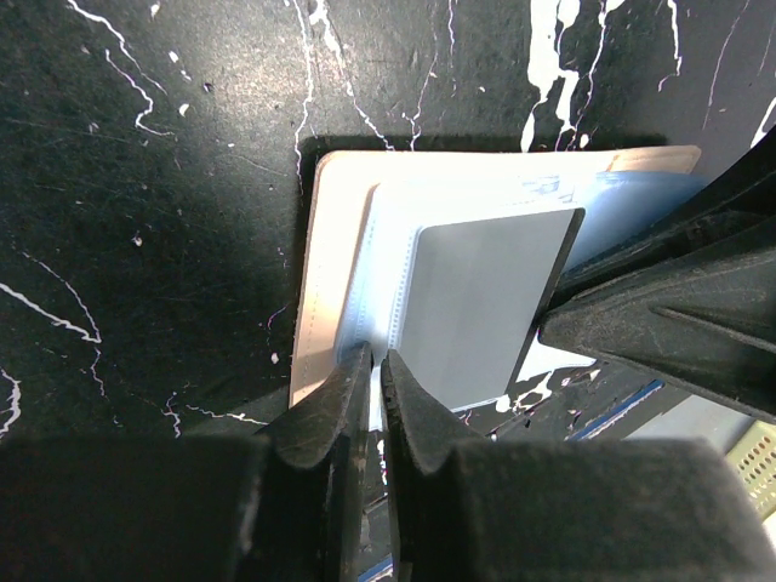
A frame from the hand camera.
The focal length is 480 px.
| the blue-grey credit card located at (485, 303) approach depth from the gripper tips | 0.7 inches |
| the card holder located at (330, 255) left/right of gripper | left |
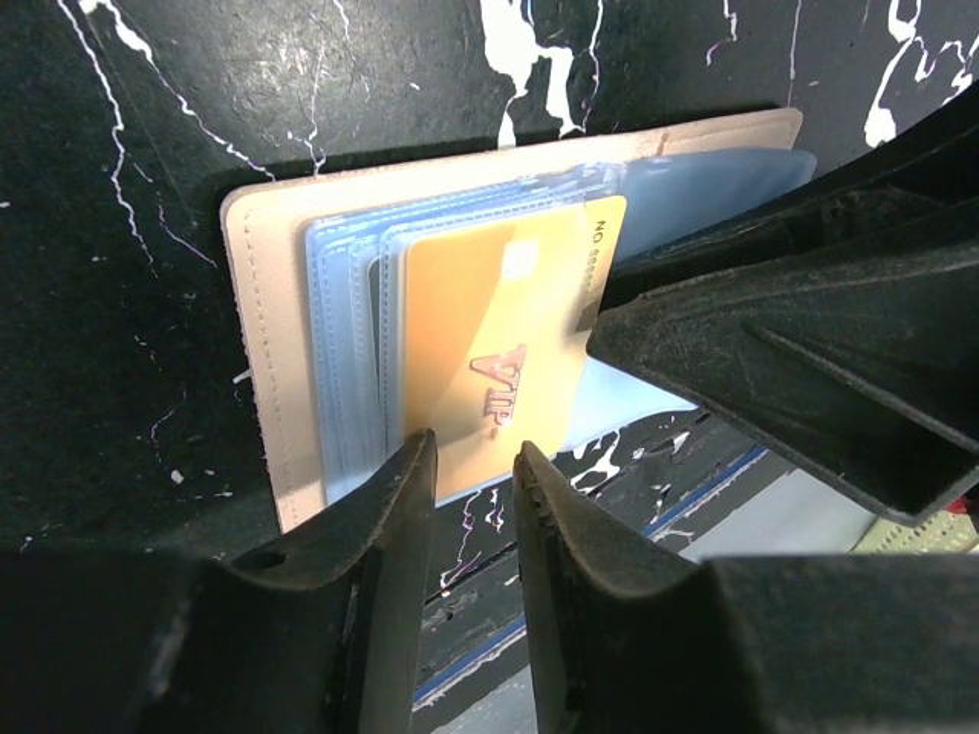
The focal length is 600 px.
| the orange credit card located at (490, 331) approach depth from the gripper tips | 0.5 inches |
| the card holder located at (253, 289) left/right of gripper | left |
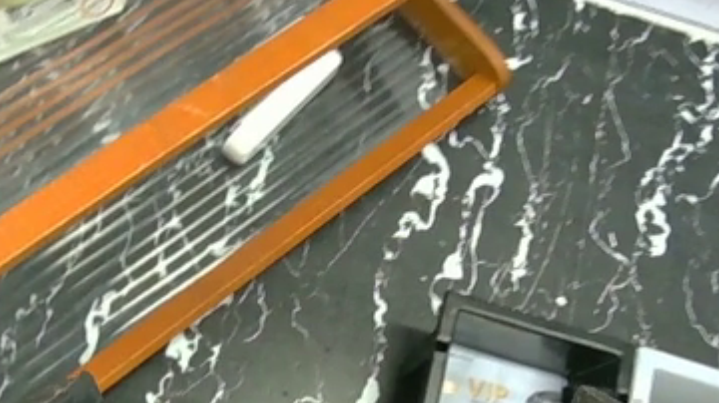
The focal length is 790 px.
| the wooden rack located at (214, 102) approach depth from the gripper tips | 8.9 inches |
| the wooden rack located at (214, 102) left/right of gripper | left |
